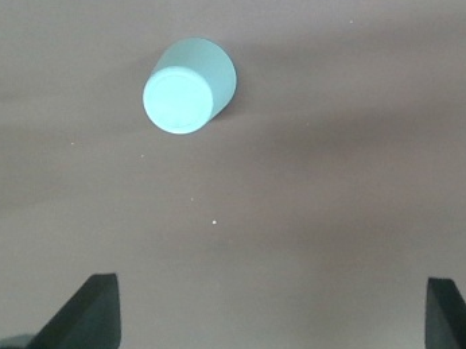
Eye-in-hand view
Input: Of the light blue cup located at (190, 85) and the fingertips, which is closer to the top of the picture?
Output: the light blue cup located at (190, 85)
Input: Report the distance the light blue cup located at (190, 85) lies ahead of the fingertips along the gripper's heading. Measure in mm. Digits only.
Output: 256
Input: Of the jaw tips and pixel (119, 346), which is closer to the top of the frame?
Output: the jaw tips
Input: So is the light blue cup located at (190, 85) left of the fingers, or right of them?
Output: left
